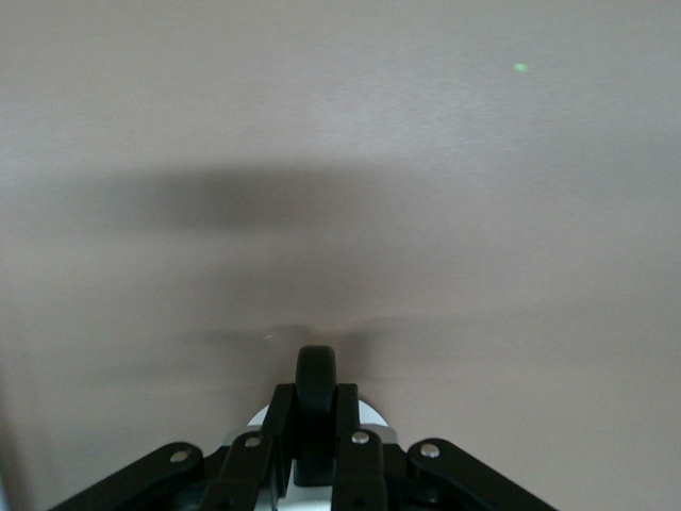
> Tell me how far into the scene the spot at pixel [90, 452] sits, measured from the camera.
0.231 metres
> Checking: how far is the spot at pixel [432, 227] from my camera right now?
0.203 metres
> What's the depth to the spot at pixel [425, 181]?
0.198 metres
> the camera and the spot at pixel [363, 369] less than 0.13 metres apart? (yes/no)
no
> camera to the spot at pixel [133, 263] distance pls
0.206 metres
